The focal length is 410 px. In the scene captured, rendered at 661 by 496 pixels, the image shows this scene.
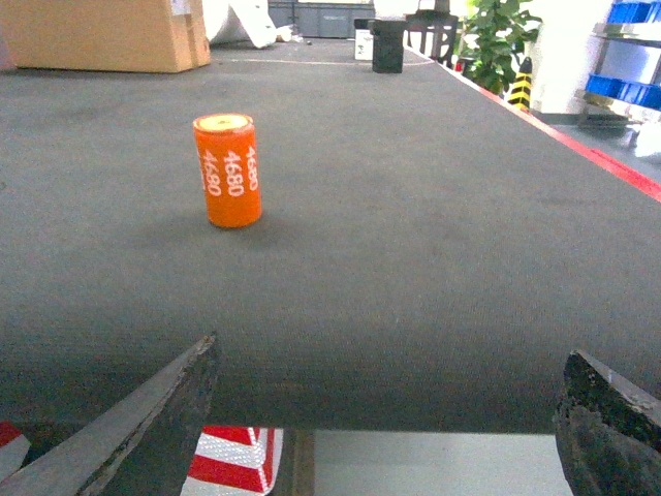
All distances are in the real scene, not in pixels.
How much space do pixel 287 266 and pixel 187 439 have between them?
0.22 m

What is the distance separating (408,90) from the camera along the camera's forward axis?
3.131 ft

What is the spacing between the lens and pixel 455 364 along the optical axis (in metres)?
0.24

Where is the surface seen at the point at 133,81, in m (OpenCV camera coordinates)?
(-0.484, -0.422, 0.982)

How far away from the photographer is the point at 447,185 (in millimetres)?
440

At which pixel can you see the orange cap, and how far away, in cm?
(228, 171), 31.7 cm

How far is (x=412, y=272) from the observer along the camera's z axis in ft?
0.96

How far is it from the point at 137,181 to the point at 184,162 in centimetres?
6.9

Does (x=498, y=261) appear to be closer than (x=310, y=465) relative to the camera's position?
Yes

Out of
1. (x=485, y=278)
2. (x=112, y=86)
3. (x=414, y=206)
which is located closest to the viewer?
(x=485, y=278)

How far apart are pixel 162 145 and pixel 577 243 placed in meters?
0.50

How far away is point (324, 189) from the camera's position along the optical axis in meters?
0.42

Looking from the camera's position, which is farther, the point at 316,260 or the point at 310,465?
the point at 310,465

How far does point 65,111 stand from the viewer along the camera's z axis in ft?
2.33

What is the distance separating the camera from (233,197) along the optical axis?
33.0cm

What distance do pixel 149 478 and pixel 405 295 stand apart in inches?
8.52

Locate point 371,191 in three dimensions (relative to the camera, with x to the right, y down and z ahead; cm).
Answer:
(3.4, -6.7, 42.0)

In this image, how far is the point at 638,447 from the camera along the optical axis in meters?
0.07
